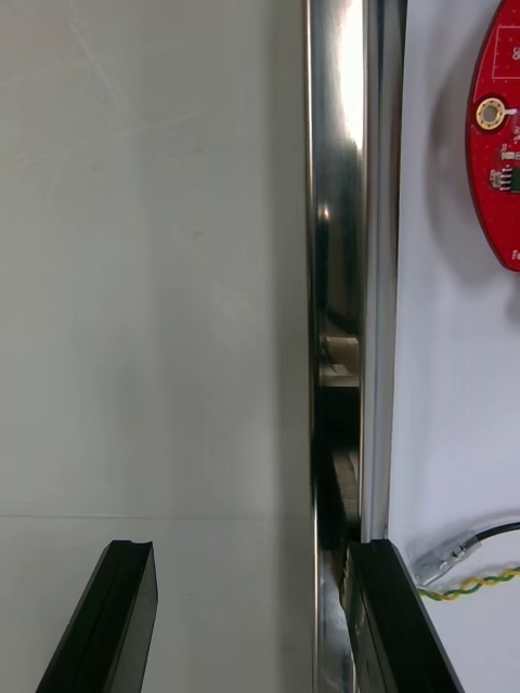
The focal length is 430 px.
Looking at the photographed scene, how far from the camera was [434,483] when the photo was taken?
12.3 cm

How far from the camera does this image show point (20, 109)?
0.367 ft

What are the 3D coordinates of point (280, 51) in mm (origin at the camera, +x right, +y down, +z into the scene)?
(7, -71, 102)

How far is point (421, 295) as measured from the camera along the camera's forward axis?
0.111 meters

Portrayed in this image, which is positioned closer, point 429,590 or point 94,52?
point 94,52

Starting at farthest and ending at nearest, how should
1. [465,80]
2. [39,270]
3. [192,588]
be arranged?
[192,588] → [39,270] → [465,80]

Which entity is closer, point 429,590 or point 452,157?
point 452,157

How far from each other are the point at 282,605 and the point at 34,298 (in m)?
0.127

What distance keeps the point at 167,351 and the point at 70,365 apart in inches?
1.21

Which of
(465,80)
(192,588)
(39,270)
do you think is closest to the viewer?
(465,80)

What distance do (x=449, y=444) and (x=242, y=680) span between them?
0.116 m

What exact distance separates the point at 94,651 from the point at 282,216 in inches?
3.99

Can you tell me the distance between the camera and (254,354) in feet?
0.398

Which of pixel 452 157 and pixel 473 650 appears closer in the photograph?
pixel 452 157

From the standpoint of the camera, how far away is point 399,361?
0.378ft

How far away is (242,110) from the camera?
0.106 meters

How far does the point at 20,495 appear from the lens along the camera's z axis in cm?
14.4

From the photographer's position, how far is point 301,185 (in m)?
0.109

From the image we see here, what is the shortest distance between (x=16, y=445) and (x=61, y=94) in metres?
0.106

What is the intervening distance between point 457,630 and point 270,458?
8.3 centimetres

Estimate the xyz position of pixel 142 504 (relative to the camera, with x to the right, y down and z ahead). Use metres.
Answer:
(-0.035, 0.052, 0.140)

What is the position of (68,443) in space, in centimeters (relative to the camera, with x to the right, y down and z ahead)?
(-5.8, 3.1, 13.7)

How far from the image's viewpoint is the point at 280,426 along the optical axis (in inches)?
4.95
